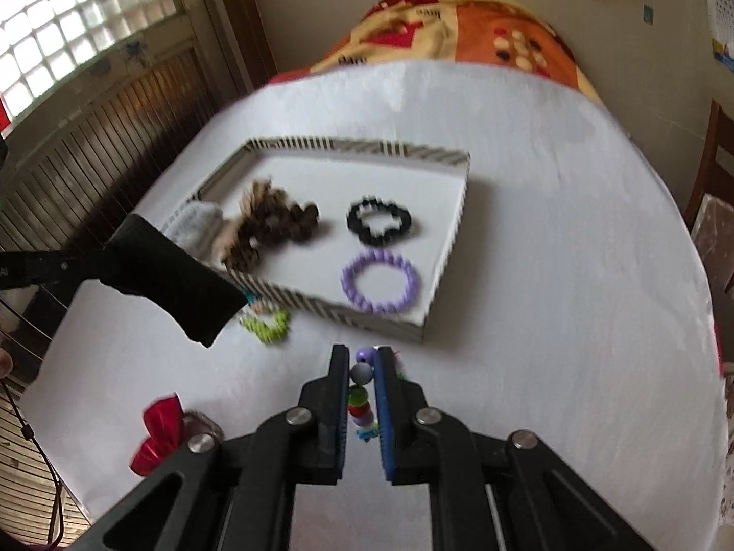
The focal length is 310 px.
Q1. I'm wondering whether the black scrunchie is less wide than 10cm.
A1. yes

Q2. Distance from the black scrunchie near (369, 237) to the red cloth bow near (164, 415) (cm)?
A2. 24.8cm

